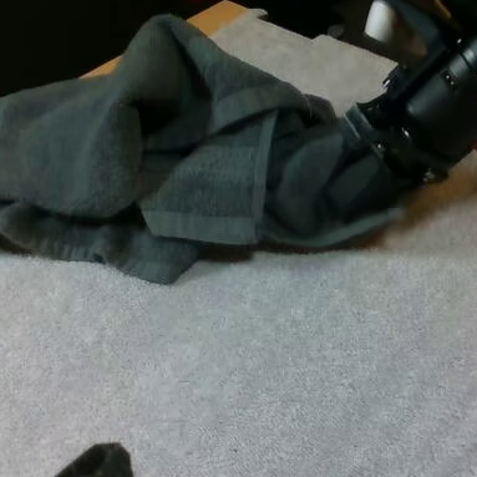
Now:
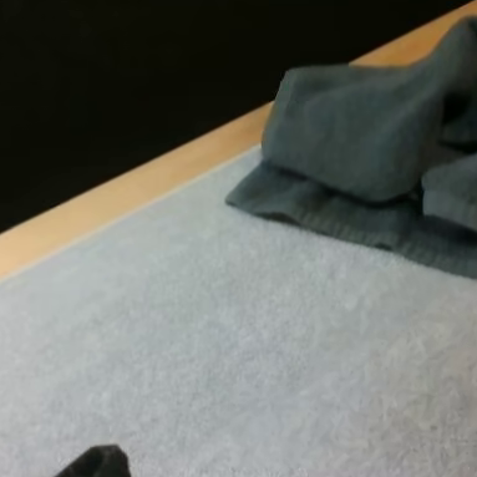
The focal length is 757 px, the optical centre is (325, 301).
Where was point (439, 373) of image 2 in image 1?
[189, 395]
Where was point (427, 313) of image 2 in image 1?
[173, 335]
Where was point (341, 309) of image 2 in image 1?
[80, 344]
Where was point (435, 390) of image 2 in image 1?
[187, 414]
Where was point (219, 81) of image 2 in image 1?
out of view
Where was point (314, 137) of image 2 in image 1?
[30, 164]
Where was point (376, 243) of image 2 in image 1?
[113, 269]
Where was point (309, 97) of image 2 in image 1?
[22, 121]
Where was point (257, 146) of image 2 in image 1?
out of view
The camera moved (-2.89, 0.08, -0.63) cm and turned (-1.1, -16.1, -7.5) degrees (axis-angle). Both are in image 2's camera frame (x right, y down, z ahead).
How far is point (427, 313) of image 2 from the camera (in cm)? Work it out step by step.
Same point in image 1: (173, 335)
Lens distortion: small
With the camera's turn undone = (173, 335) rotated by (1.1, 16.1, 7.5) degrees = (385, 314)
Disparity in x = 385 - 427 = -42 px
Pixels from centre = 385 - 325 = 60 px
Depth = (focal length · move right - pixels from centre · move ahead) / disparity = (757 · (-2.89) - 60 · (-0.63)) / (-42) = (-2187.73 - (-37.8)) / (-42) = -2149.93 / (-42) = 51.2 cm
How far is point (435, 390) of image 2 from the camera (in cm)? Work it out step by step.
Same point in image 1: (187, 414)
Lens distortion: small
With the camera's turn undone = (187, 414) rotated by (1.1, 16.1, 7.5) degrees = (389, 393)
Disparity in x = 389 - 435 = -46 px
Pixels from centre = 389 - 325 = 64 px
Depth = (focal length · move right - pixels from centre · move ahead) / disparity = (757 · (-2.89) - 64 · (-0.63)) / (-46) = (-2187.73 - (-40.32)) / (-46) = -2147.41 / (-46) = 46.7 cm
